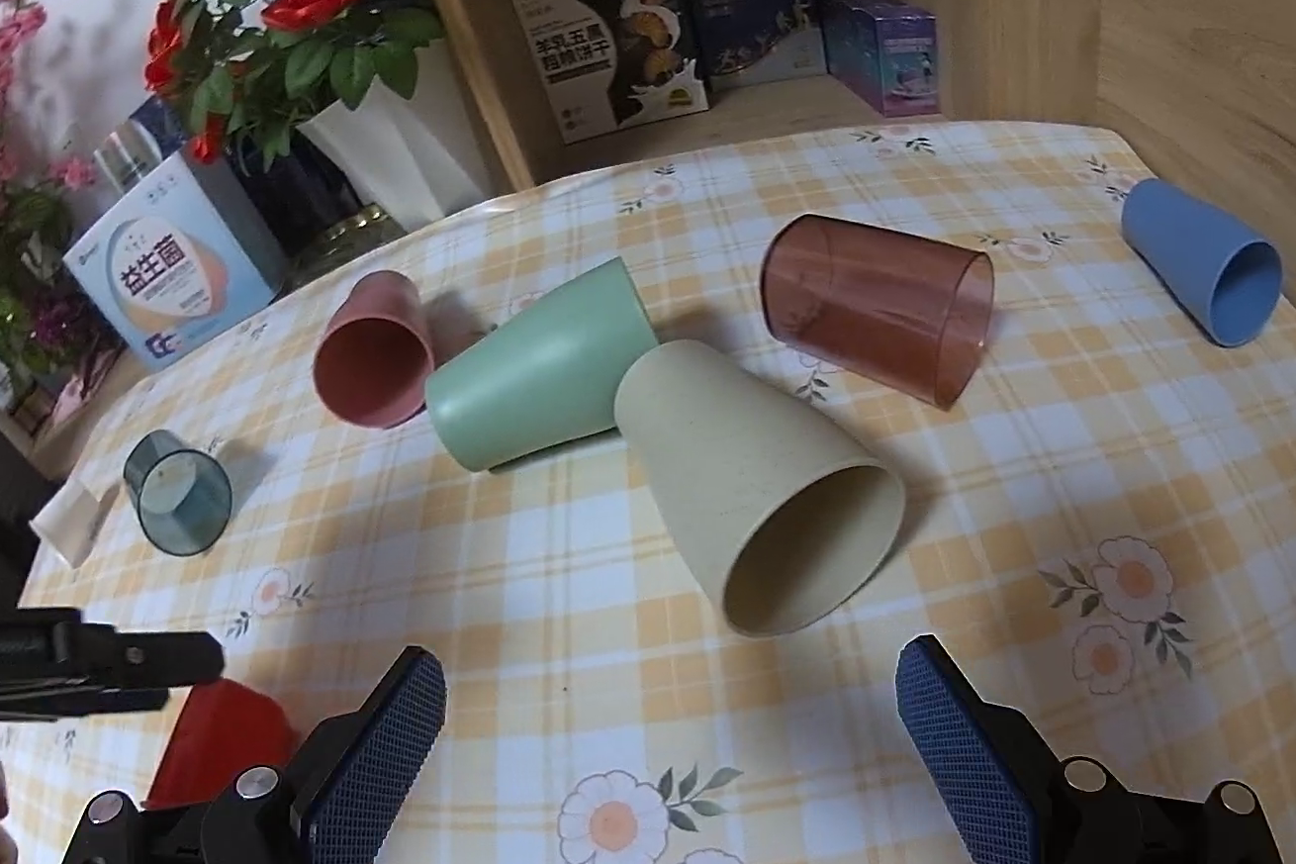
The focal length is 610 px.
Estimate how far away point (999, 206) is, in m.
0.34
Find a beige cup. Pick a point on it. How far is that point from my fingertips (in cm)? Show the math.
Where the fingertips would meet: pixel (669, 661), depth ~ 12.9 cm
Beige cup: pixel (732, 471), depth ~ 17.7 cm
Forward = object depth - fingertip depth = 17.7 - 12.9 = 4.8 cm
Right of the fingertips ~ 1.9 cm
Down from the fingertips ~ -4.3 cm
Total distance = sqrt(forward**2 + right**2 + down**2) = sqrt(4.8**2 + 1.9**2 + (-4.3)**2) = 6.7 cm
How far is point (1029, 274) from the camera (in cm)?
29.5
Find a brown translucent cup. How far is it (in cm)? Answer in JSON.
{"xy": [891, 306], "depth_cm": 22.6}
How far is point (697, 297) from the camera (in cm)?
33.9
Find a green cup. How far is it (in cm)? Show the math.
Pixel: (534, 386)
Edges: (513, 317), (578, 438)
Size in pixels = sqrt((578 - 513)**2 + (438 - 317)**2) = 137 px
True size ~ 6.1 cm
Depth = focal length * true size / size in pixels = 610 * 6.1 / 137 = 27.2 cm
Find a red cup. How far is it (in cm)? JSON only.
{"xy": [375, 354], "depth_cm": 33.9}
